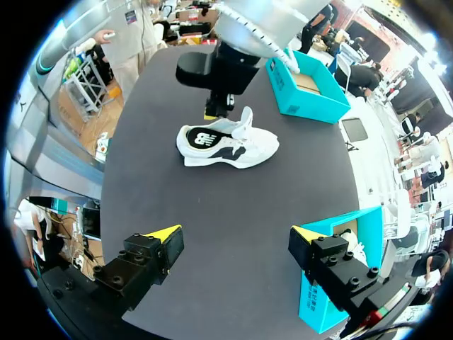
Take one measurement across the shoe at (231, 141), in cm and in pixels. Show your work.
True size ≈ 24.0 cm
Edge pixels: (184, 156), (267, 131)
Size in pixels = sqrt((267 - 184)^2 + (156 - 131)^2) = 87 px
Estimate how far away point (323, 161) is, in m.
0.50
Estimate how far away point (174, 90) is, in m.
0.49
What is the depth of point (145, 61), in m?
0.67
